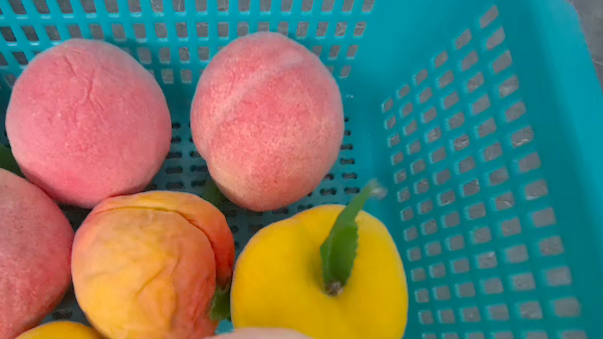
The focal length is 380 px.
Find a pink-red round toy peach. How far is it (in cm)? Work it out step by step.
Location: (88, 112)
Opposite edges: (39, 186), (136, 62)
Size in pixels = sqrt((136 - 39)^2 + (186 - 62)^2) = 157 px
Actual size ≈ 6.6 cm
Depth = focal length * actual size / size in pixels = 380 * 6.6 / 157 = 16.0 cm
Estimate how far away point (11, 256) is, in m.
0.145
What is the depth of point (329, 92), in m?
0.170
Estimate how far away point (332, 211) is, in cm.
16.1
